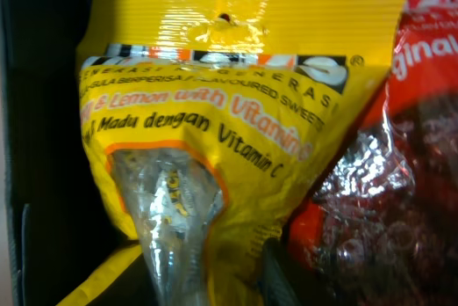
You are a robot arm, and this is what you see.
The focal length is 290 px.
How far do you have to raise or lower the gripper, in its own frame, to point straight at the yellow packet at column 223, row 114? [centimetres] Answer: Up: 5.2cm.
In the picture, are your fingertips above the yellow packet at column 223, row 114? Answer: No.
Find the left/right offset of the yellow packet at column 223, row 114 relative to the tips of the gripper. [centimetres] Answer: Right: 0.3cm.
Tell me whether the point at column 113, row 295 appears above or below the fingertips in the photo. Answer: Below.
